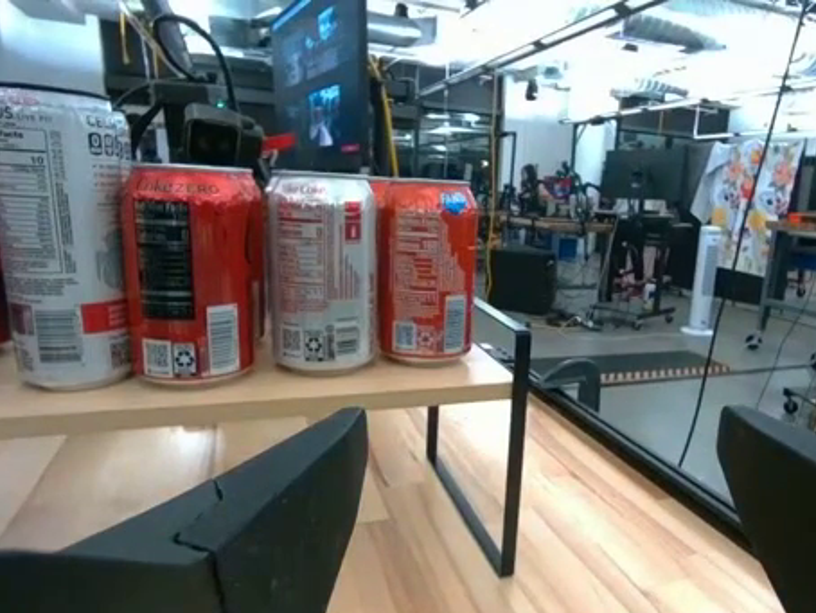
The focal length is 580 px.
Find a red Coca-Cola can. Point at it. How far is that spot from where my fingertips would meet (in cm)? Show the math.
Where the fingertips would meet: at (550, 425), depth ≈ 10.9 cm
Red Coca-Cola can: at (425, 230), depth ≈ 36.7 cm
Ahead = object depth - fingertip depth = 36.7 - 10.9 = 25.8 cm
Right of the fingertips ≈ -5.4 cm
Down from the fingertips ≈ -7.9 cm
Total distance = √(ahead² + right² + down²) = √(25.8² + (-5.4)² + (-7.9)²) = 27.5 cm
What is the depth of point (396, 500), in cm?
49.8
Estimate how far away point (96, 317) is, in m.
0.311
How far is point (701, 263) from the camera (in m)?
4.862
